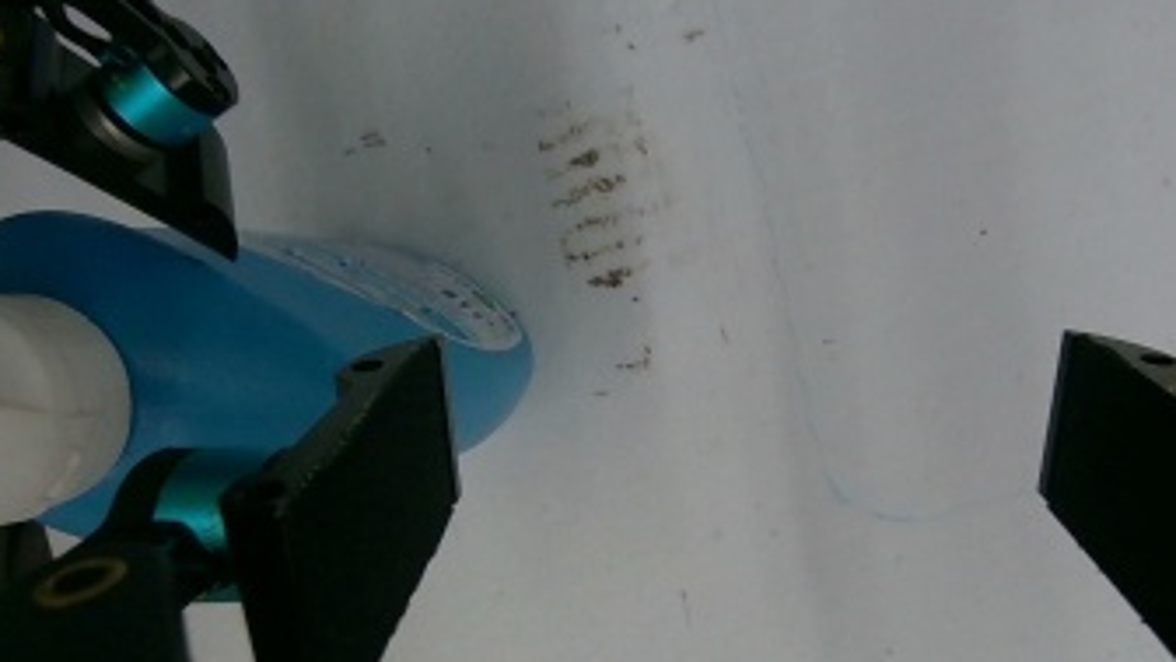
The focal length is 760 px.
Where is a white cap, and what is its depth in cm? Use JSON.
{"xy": [26, 376], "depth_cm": 10.9}
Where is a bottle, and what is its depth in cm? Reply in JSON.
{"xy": [232, 338], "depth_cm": 13.2}
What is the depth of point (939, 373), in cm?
28.9
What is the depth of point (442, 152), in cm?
28.6
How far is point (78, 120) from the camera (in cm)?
11.5
